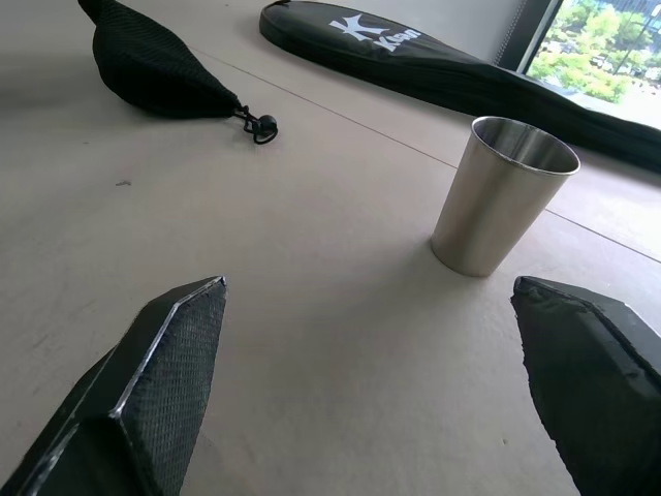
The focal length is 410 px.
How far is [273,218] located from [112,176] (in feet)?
0.325

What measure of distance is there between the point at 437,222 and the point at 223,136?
0.168 metres

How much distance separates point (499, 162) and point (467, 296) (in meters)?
0.073

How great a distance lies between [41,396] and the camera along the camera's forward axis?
0.446 feet

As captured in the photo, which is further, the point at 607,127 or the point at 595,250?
the point at 607,127

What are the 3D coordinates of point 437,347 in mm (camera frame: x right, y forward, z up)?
(53, 188, -47)

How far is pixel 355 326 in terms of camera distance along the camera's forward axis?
0.190m

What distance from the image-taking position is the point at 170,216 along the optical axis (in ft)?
0.731

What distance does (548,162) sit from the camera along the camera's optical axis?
22.2 cm

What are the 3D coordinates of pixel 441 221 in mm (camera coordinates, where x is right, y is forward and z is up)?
(70, 243, 15)

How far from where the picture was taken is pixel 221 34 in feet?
1.557

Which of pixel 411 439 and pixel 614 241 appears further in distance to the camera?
pixel 614 241

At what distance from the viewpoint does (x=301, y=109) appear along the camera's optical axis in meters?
0.369

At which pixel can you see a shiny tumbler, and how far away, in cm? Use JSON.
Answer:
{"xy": [503, 193], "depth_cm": 20.2}

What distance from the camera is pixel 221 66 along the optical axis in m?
0.402

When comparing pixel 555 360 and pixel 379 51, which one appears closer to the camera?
pixel 555 360

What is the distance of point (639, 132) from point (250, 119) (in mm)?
404

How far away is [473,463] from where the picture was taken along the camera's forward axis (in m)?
0.147
